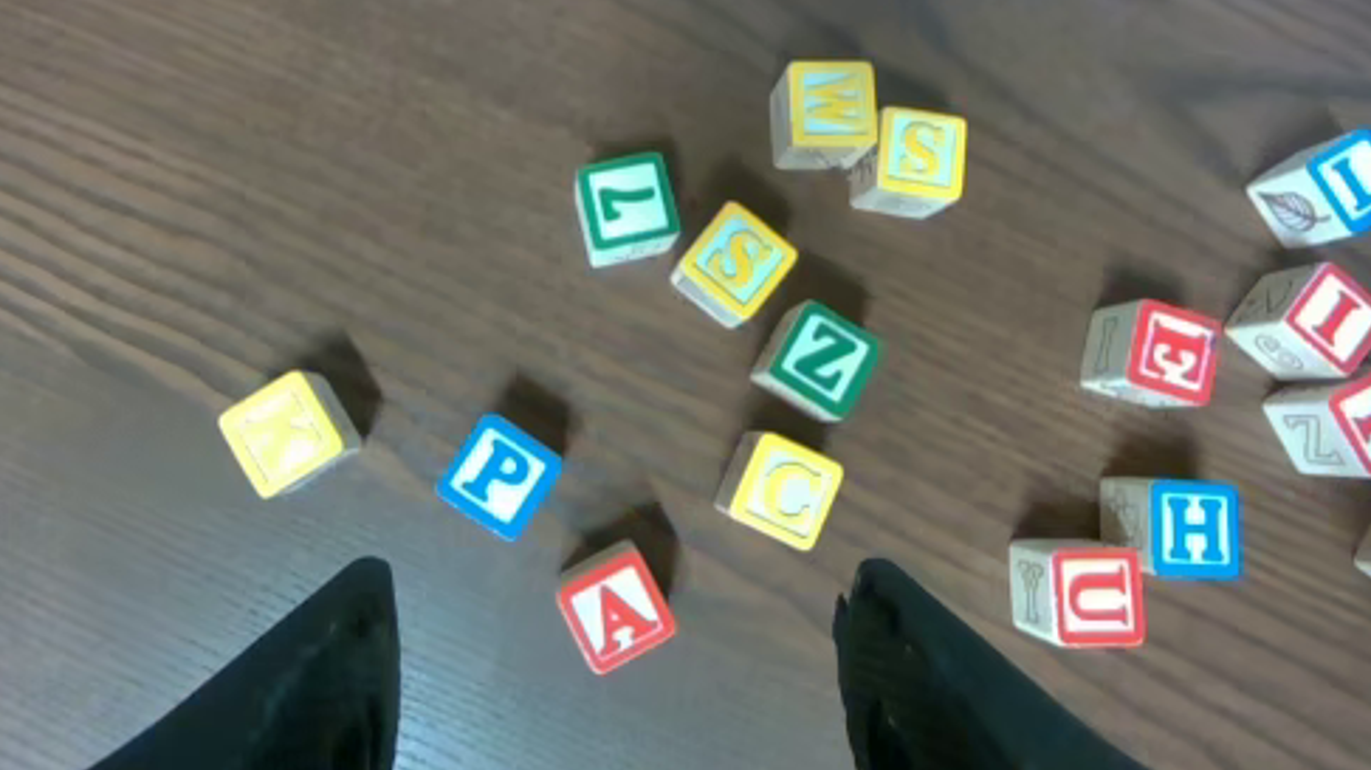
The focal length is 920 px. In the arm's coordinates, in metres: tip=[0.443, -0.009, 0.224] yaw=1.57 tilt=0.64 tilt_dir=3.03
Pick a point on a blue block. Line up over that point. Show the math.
Blue block: pixel (497, 483)
Where the gripper would land: (555, 501)
Error right in the image ≈ -0.019 m
Error up in the image ≈ 0.007 m
Image right, in the arm's axes = (cos(yaw), sin(yaw)) = (cos(1.57), sin(1.57)) = (0.001, 1.000)
Image up, in the arm's axes = (-sin(yaw), cos(yaw)) = (-1.000, 0.001)
Move = error right × image right + error up × image up = -0.019 × (0.001, 1.000) + 0.007 × (-1.000, 0.001) = (-0.007, -0.019) m
Target = tip + move = (0.443, -0.009) + (-0.007, -0.019) = (0.436, -0.028) m
Length of the move = √((-0.007)² + (-0.019)²) = 0.02025 m
Already lined up (within 0.02 m)? 0.02025 ≥ 0.02, so no
